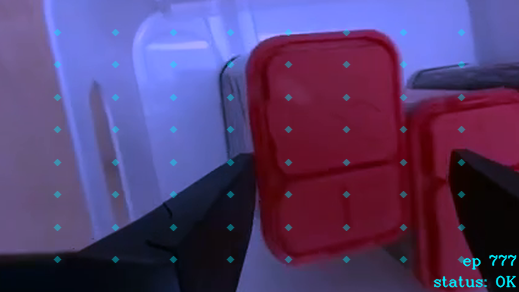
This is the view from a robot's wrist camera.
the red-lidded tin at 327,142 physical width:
4 centimeters.
